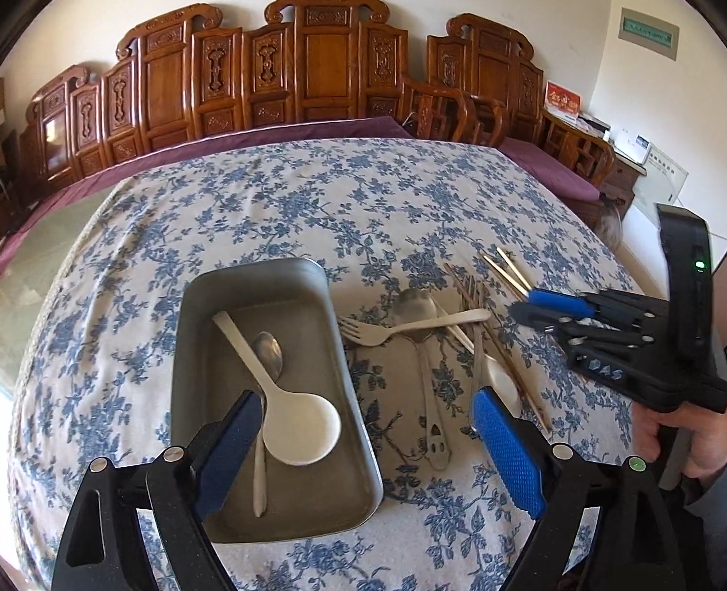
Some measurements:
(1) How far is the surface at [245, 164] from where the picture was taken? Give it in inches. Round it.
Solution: 20 inches.
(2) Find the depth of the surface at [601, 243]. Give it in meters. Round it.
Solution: 0.44 meters.
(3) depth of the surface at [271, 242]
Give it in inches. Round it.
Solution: 14 inches.
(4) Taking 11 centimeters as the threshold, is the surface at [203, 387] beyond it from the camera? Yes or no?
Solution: Yes.
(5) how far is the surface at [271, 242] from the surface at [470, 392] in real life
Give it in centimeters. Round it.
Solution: 28 centimeters.
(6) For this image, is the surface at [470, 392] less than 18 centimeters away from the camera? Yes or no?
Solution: No.
